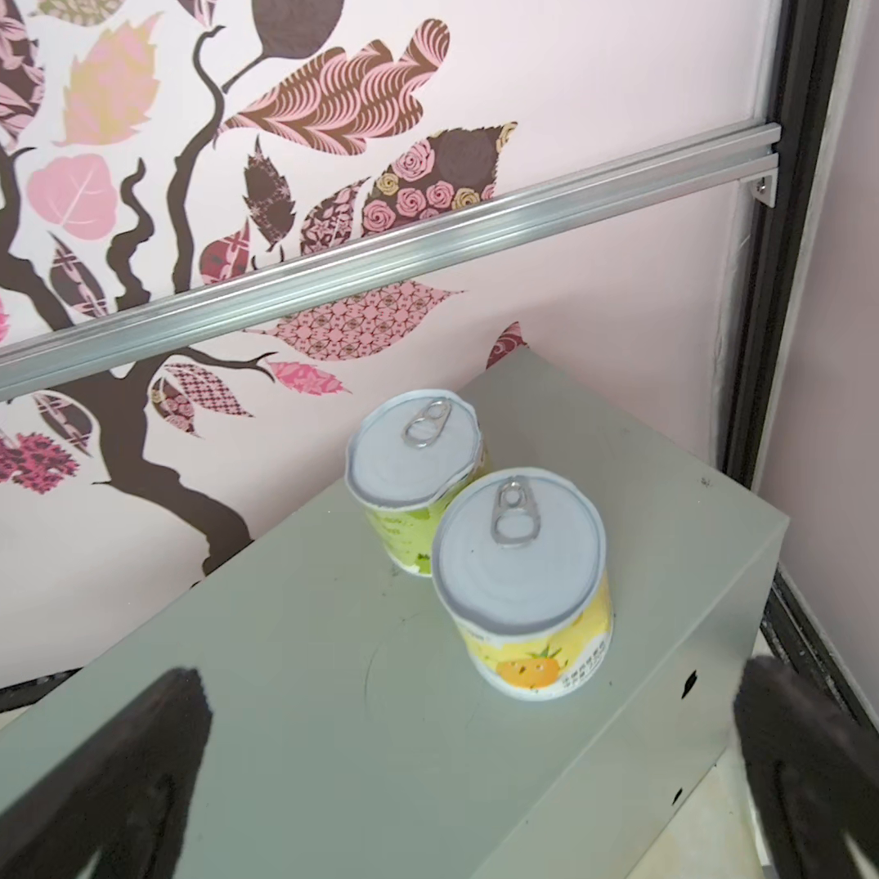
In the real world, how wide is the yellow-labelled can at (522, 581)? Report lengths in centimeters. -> Somewhere near 6.9 centimeters.
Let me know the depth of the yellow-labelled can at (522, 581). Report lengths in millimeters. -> Its depth is about 224 millimeters.
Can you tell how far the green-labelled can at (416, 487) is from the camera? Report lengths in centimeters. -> The depth is 26.8 centimeters.
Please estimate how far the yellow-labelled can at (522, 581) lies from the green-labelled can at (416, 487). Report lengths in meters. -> ~0.071 meters
